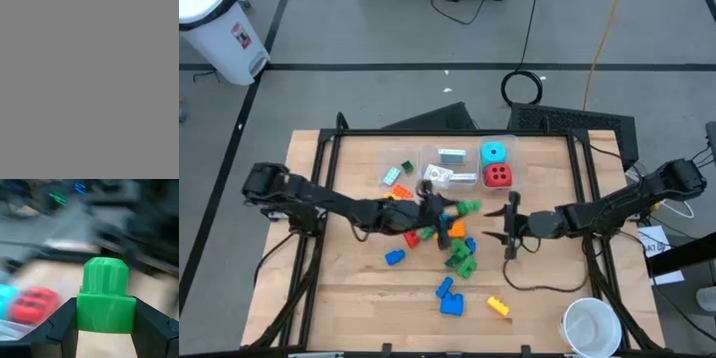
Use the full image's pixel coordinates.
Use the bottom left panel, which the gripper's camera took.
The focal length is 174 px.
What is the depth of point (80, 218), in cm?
361.5
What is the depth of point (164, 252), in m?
0.196
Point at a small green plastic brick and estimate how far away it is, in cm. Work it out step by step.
Pixel: (105, 300)
Edge pixels: (103, 333), (109, 257)
Span in the image = √((109 - 103)² + (333 - 257)²) = 76 px
True span ≈ 4.1 cm
Distance = focal length · true span / span in the image = 174 · 4.1 / 76 = 9.4 cm
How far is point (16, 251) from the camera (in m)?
2.692
